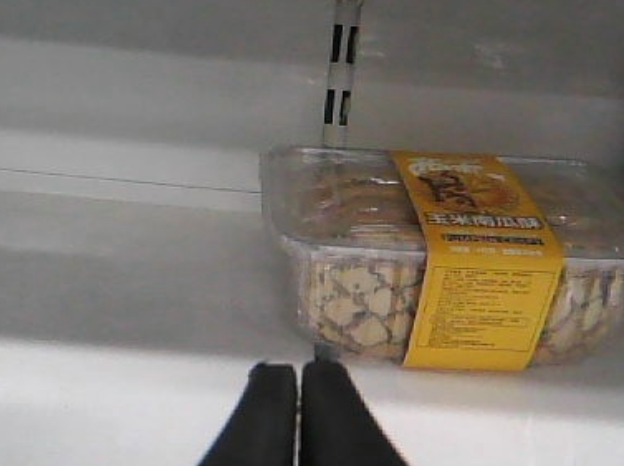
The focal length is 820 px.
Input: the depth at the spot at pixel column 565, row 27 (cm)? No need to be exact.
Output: 58 cm
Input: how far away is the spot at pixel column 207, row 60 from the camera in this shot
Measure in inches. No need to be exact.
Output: 24 in
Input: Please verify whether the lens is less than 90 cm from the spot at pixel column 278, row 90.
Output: yes
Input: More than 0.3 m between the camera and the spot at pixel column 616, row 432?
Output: yes
